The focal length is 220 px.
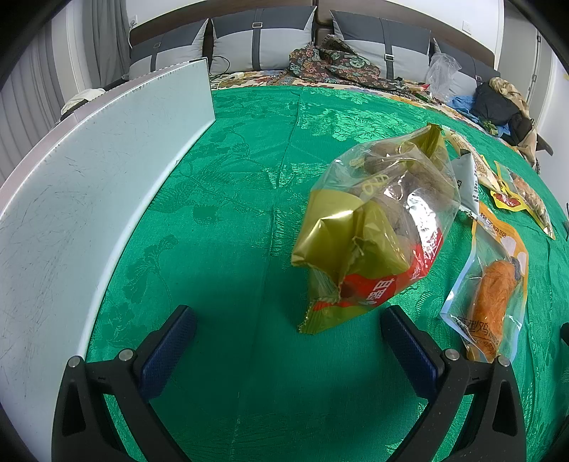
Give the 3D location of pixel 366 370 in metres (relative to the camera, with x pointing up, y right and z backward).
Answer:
(-0.064, 0.040, -0.092)

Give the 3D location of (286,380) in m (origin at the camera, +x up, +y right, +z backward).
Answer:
(-0.066, -0.001, -0.091)

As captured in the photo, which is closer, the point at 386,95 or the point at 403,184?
the point at 403,184

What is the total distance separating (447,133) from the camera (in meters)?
0.182

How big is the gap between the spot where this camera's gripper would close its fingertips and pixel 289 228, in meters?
0.048

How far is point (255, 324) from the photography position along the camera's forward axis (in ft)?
0.355

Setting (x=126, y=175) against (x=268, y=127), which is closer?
(x=126, y=175)

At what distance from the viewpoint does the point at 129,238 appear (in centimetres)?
14.2

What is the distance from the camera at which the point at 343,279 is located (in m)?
0.067

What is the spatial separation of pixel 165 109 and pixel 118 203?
10.0cm

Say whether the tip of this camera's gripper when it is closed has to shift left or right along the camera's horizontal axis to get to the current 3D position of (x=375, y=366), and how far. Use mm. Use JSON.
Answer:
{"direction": "right", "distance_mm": 45}

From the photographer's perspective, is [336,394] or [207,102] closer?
[336,394]

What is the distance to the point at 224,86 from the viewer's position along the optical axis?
64.7 cm

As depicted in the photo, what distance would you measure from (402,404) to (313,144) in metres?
0.234

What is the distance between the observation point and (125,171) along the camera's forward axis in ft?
0.410

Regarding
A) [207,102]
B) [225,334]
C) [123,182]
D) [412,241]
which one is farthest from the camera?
[207,102]

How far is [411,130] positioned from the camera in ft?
0.862

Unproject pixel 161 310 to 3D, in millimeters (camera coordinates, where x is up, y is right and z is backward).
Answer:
(-39, -75, -110)

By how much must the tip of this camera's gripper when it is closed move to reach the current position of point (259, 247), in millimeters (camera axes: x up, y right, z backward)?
(33, -18, -6)

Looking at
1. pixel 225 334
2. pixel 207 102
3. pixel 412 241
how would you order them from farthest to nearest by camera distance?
pixel 207 102
pixel 225 334
pixel 412 241

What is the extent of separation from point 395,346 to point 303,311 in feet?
0.170

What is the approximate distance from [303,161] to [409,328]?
16.5 centimetres

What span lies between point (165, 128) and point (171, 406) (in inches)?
8.57

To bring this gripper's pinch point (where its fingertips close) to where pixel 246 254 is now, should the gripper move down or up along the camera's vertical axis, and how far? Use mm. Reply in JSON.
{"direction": "up", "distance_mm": 28}

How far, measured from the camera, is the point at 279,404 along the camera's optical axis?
0.274 feet

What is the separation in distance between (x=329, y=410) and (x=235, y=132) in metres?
0.278

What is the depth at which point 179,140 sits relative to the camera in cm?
19.2
